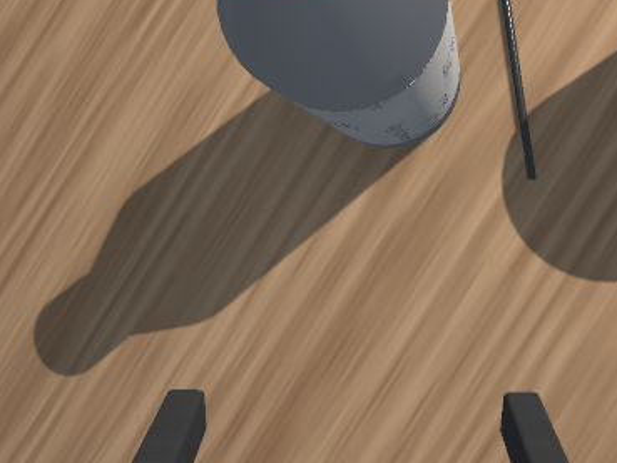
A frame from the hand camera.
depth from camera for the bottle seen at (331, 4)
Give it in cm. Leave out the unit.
11.8
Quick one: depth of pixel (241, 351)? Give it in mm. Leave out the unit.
268
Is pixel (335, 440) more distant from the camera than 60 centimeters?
No
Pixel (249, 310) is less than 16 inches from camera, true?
Yes
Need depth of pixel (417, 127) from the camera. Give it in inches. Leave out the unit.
8.3
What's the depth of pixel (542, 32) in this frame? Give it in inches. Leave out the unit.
8.9
